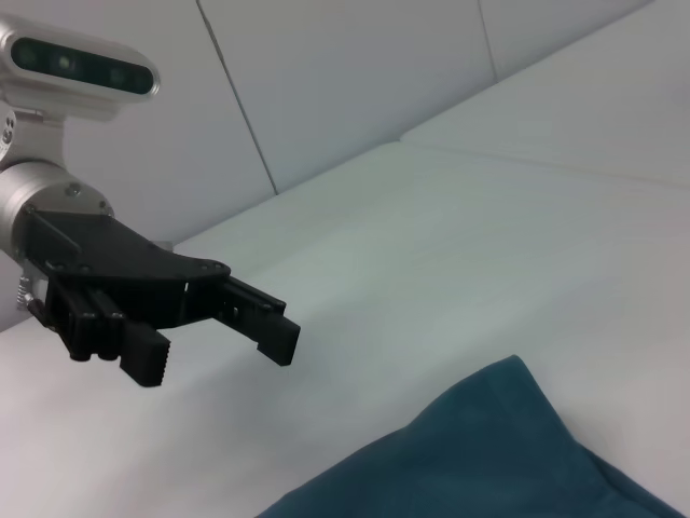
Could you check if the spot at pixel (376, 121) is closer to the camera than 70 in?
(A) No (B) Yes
B
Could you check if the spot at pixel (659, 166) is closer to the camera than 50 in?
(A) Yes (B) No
A
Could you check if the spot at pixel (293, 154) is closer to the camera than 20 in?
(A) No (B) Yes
A
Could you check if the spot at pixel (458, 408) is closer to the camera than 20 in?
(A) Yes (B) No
A
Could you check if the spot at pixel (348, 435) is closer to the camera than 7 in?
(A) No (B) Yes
A
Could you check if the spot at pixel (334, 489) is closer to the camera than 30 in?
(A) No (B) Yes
B
